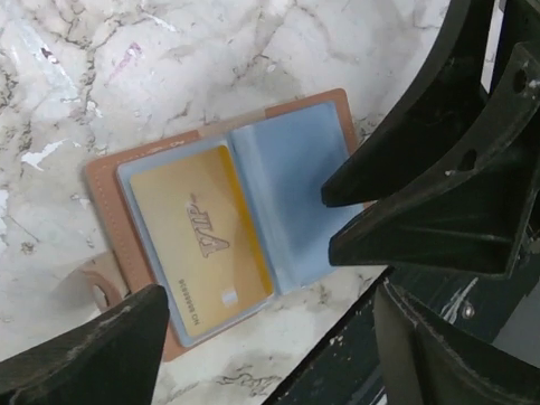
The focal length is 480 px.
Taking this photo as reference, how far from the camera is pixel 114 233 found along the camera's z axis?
227mm

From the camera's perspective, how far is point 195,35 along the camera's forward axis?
25.5 centimetres

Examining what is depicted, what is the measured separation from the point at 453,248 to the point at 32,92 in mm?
194

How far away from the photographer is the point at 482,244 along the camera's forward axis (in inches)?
7.99

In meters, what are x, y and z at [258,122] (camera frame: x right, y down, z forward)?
(-0.005, -0.042, 0.264)

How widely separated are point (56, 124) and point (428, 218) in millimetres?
167

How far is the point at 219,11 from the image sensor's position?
0.262 meters

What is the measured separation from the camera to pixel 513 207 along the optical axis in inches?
7.41

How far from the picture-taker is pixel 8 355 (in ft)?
0.681

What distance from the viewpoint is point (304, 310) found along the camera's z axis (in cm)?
28.9

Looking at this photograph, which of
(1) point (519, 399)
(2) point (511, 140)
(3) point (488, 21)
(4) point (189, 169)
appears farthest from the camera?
(4) point (189, 169)

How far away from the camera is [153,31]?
0.799 feet

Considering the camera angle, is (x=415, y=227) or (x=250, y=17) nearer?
(x=415, y=227)

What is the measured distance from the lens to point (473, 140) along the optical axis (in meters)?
0.176

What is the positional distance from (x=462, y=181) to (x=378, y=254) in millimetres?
52

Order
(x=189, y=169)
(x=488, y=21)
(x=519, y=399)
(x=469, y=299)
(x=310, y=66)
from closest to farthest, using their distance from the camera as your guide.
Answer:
(x=519, y=399)
(x=488, y=21)
(x=189, y=169)
(x=310, y=66)
(x=469, y=299)

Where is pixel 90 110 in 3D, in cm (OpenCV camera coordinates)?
(-8.1, -4.2, 22.7)

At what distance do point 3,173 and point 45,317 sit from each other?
6.4 centimetres

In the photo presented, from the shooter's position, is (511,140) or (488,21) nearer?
(511,140)

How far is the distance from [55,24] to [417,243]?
0.186 metres

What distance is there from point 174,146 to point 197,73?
4.2 centimetres

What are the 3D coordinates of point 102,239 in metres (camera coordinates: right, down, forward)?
(-0.078, 0.018, 0.229)

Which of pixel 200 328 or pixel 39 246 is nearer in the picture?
pixel 39 246
